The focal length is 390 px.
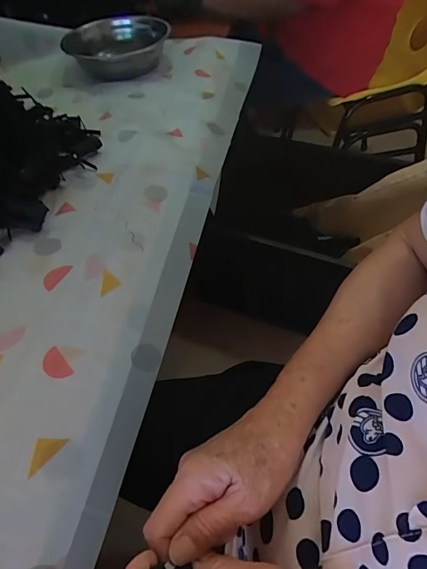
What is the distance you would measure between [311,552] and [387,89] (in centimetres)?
109.0

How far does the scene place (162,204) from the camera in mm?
498

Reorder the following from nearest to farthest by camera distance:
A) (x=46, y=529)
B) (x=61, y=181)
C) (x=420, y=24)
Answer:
(x=46, y=529) < (x=61, y=181) < (x=420, y=24)

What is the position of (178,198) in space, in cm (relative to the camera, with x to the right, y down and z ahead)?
(-4.6, -11.0, 49.6)

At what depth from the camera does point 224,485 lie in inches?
9.80

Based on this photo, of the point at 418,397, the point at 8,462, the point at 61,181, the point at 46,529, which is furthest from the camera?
the point at 61,181

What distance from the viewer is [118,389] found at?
34.9 cm

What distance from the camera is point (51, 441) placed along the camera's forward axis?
31.4 cm

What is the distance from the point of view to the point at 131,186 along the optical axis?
0.515 m

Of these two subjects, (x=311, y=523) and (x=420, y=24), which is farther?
(x=420, y=24)

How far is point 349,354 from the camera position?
1.011ft

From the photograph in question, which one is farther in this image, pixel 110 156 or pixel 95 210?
pixel 110 156

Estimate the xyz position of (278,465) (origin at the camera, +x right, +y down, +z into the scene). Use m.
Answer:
(0.043, 0.119, 0.253)

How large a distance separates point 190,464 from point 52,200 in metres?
0.395

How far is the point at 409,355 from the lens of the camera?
23.5 centimetres

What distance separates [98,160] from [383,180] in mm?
708

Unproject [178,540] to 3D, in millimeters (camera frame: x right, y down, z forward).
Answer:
(-22, 160, 241)

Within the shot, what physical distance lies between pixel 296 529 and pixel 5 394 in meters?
0.265

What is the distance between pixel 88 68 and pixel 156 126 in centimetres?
23.9

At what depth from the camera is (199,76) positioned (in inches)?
27.70

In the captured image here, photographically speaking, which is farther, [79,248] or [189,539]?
[79,248]

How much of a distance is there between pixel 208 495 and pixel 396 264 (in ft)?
0.798

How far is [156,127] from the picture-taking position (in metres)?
0.606
